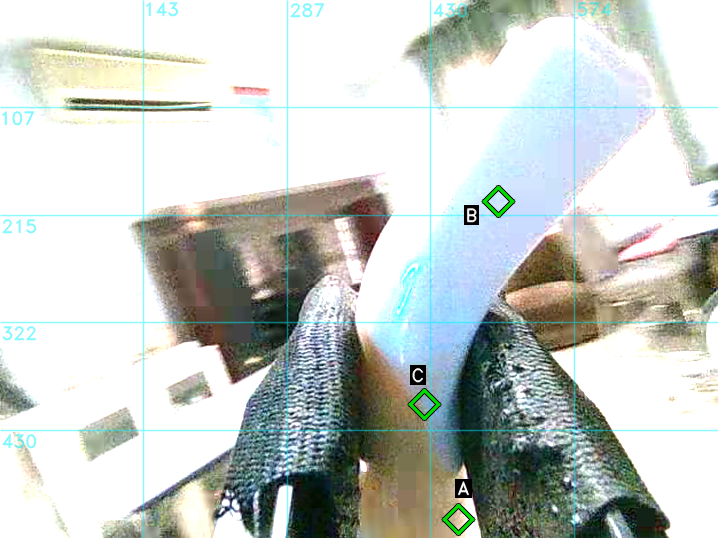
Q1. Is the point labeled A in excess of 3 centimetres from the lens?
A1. yes

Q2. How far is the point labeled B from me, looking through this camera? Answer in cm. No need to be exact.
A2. 7 centimetres

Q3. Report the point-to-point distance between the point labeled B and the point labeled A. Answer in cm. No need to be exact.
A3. 6 centimetres

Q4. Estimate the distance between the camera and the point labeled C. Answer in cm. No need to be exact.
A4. 7 centimetres

